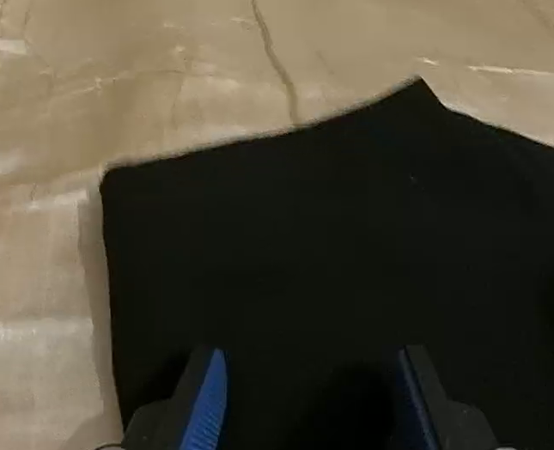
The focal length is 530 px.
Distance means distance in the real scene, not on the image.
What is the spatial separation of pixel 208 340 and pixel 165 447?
50 mm

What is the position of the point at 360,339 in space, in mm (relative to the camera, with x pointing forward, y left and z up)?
(134, -21, -30)

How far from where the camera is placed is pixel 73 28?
0.236m

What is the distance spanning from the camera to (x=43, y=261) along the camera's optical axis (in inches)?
5.74

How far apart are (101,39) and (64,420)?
181 mm

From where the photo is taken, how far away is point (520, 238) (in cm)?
16.5

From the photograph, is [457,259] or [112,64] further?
[112,64]

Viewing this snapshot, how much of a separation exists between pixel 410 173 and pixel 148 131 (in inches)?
3.76

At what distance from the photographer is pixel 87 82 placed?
0.208 metres

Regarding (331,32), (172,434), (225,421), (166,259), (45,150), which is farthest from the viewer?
(331,32)

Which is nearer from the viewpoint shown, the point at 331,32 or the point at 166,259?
the point at 166,259

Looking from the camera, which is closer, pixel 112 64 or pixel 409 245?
pixel 409 245

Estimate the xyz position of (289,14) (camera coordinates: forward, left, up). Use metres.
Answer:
(0.274, -0.006, 0.115)

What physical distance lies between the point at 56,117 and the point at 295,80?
0.105 m

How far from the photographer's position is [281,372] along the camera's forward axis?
0.412 feet

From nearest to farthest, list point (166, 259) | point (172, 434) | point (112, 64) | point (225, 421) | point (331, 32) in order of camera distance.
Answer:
point (172, 434)
point (225, 421)
point (166, 259)
point (112, 64)
point (331, 32)

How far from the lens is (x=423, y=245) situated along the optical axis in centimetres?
15.6

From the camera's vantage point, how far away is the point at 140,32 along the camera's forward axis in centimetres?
23.8

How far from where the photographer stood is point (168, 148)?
0.603 feet

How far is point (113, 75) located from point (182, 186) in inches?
3.33

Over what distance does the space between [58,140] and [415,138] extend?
0.132 meters

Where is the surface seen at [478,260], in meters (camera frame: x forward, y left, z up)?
(0.156, -0.063, -0.011)

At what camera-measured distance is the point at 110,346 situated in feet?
0.434
